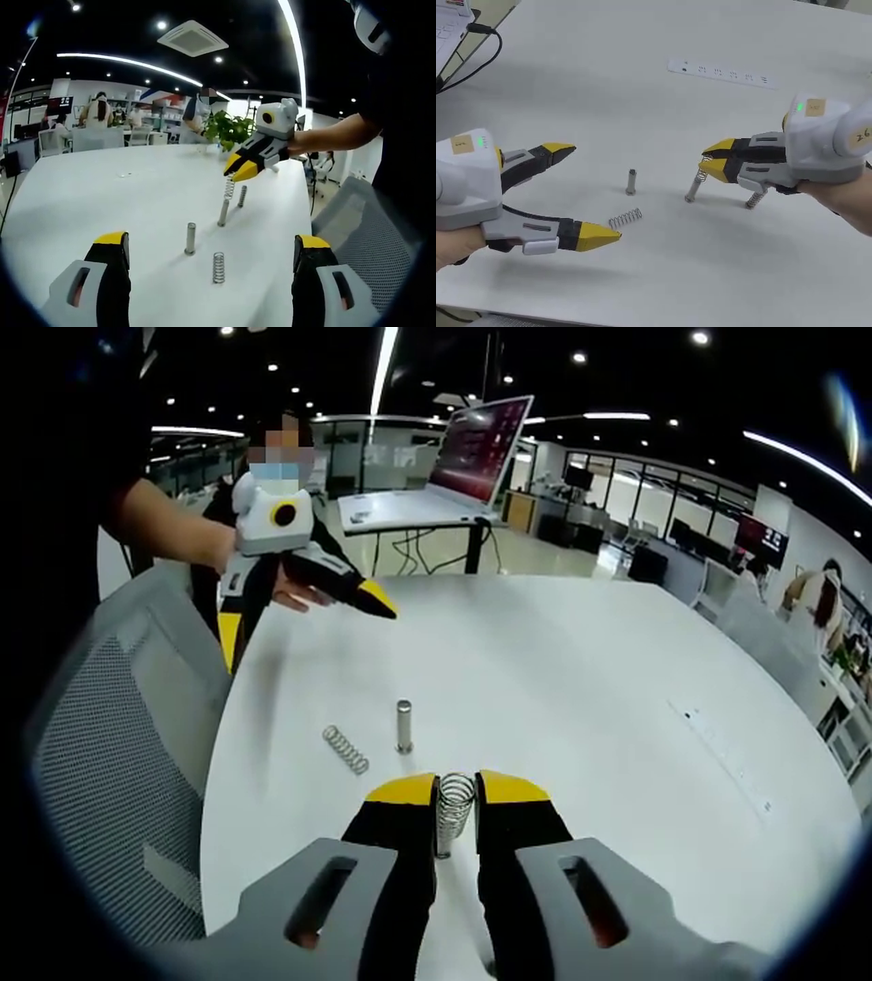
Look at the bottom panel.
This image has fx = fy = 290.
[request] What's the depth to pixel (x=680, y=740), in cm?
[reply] 27.1 cm
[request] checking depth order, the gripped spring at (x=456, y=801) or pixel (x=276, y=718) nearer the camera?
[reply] The gripped spring at (x=456, y=801)
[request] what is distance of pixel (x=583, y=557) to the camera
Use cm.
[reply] 429.9 cm
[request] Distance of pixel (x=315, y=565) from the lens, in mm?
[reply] 243 mm
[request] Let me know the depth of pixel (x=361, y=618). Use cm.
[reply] 43.2 cm
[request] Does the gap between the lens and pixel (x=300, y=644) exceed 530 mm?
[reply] No
